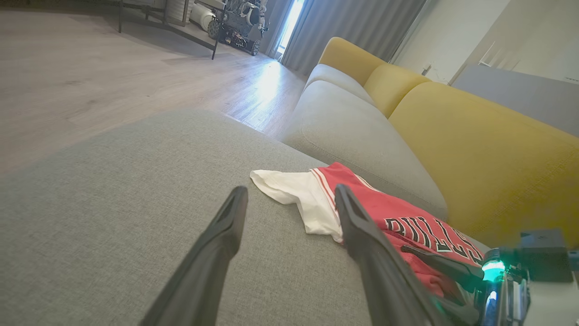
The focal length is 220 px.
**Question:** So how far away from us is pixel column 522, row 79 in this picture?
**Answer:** About 104.2 cm.

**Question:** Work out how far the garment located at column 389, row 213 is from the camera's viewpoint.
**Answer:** About 31.9 cm.

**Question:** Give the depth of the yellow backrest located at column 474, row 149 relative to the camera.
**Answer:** About 74.8 cm.

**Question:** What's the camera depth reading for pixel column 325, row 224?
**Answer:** About 27.8 cm.

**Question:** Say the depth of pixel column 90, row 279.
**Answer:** About 15.2 cm.

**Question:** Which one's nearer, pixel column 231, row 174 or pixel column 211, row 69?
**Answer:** Pixel column 231, row 174.

